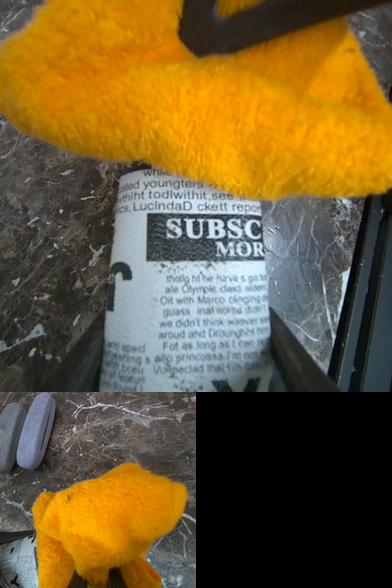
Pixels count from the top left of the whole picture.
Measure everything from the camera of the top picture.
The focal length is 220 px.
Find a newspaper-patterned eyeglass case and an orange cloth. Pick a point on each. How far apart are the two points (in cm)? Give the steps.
Newspaper-patterned eyeglass case: at (189, 288), depth ≈ 7.4 cm
Orange cloth: at (196, 101), depth ≈ 7.3 cm
Gap in the image plane ≈ 5.8 cm
Depth gap = 7.4 − 7.3 = 0.1 cm
Straight-line distance = √(gap in the image plane² + depth gap²) = √(5.8² + 0.1²) = 5.8 cm
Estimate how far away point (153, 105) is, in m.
0.072
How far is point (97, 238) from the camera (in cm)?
16.6
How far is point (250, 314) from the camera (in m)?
0.074
